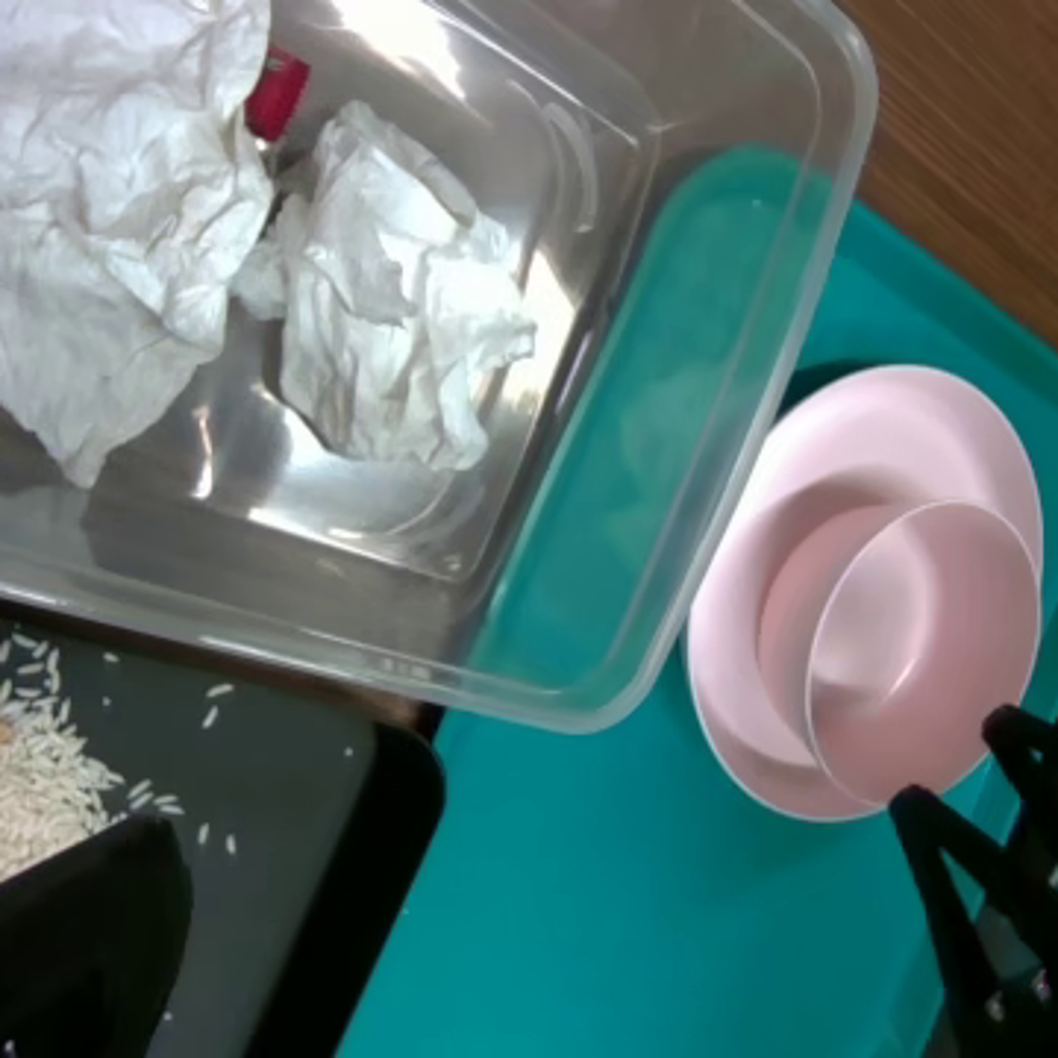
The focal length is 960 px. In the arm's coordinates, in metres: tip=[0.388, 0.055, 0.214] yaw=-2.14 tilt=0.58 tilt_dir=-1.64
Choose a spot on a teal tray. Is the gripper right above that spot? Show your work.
Teal tray: pixel (639, 921)
Going straight down, the gripper lands at: (272, 515)
Error right in the picture ≈ 0.128 m
Error up in the picture ≈ -0.174 m
Picture right, in the arm's axes = (cos(yaw), sin(yaw)) = (cos(-2.14), sin(-2.14)) = (-0.539, -0.842)
Picture up, in the arm's axes = (-sin(yaw), cos(yaw)) = (0.842, -0.539)
Move = error right × picture right + error up × picture up = 0.128 × (-0.539, -0.842) + (-0.174) × (0.842, -0.539) = (-0.215, -0.014) m
New position = tip + move = (0.388, 0.055) + (-0.215, -0.014) = (0.173, 0.041) m
Distance to move = √((-0.215)² + (-0.014)²) = 0.215 m
Lined up (within 0.02 m)? 0.215 ≥ 0.02, so no
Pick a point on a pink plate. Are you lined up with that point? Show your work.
Pink plate: pixel (894, 439)
Going straight down, the gripper lands at: (272, 515)
Error right in the picture ≈ 0.244 m
Error up in the picture ≈ 0.015 m
Picture right, in the arm's axes = (cos(yaw), sin(yaw)) = (cos(-2.14), sin(-2.14)) = (-0.539, -0.842)
Picture up, in the arm's axes = (-sin(yaw), cos(yaw)) = (0.842, -0.539)
Move = error right × picture right + error up × picture up = 0.244 × (-0.539, -0.842) + 0.015 × (0.842, -0.539) = (-0.119, -0.214) m
New position = tip + move = (0.388, 0.055) + (-0.119, -0.214) = (0.269, -0.159) m
Distance to move = √((-0.119)² + (-0.214)²) = 0.245 m
Lined up (within 0.02 m)? 0.245 ≥ 0.02, so no
